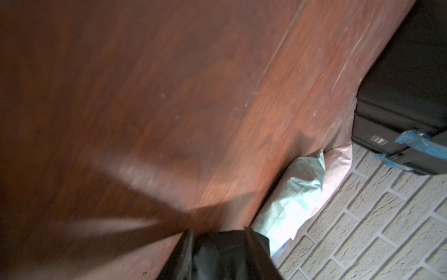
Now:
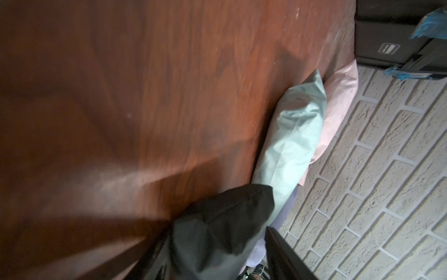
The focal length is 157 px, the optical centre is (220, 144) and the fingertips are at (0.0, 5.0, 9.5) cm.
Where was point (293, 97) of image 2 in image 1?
[302, 168]
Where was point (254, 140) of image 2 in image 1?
[265, 191]
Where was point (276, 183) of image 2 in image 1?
[275, 232]
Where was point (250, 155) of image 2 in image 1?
[258, 201]
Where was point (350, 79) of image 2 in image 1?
[346, 158]
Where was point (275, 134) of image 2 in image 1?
[283, 192]
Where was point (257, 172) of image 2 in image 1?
[260, 217]
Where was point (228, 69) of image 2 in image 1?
[266, 145]
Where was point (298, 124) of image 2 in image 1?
[303, 191]
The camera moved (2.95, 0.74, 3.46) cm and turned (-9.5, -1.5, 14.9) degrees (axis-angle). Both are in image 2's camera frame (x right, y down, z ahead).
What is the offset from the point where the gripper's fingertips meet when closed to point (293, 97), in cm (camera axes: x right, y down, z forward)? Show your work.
Match in image 1: (302, 168)
Lens distortion: small, but non-square pixels can throw off triangulation
Depth ≈ 12.8 cm
Right of the camera ≈ 6.0 cm
Down from the camera ≈ -3.6 cm
Offset = (right, down, depth) − fingertips = (6.0, -3.6, 12.8) − (0.0, 5.0, 9.5) = (6.0, -8.6, 3.3) cm
Would closing now pinch that exact spot? no
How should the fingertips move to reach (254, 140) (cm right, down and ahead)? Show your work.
Match in image 1: (265, 191)
Lens distortion: small
With the camera's turn undone = (265, 191) rotated by (9.5, 1.5, -14.9) degrees = (275, 151)
Shift in x = 275 − 254 = 21 px
Pixels from centre = 275 − 220 = 55 px
Depth = (focal length × move right − pixels from centre × move ahead) ÷ shift = (157 × 2.95 − 55 × 3.46) ÷ 21 = (463.15 − 190.3) ÷ 21 = 272.85 ÷ 21 = 13.0 cm
Right of the camera = (x − centre x) × depth ÷ focal length = (254 − 220) × 13.0 ÷ 157 = 2.8 cm
Down from the camera = (y − centre y) × depth ÷ focal length = (140 − 144) × 13.0 ÷ 157 = -0.3 cm
Offset = (right, down, depth) − fingertips = (2.8, -0.3, 13.0) − (0.0, 5.0, 9.5) = (2.8, -5.3, 3.5) cm
Would closing now pinch that exact spot? no
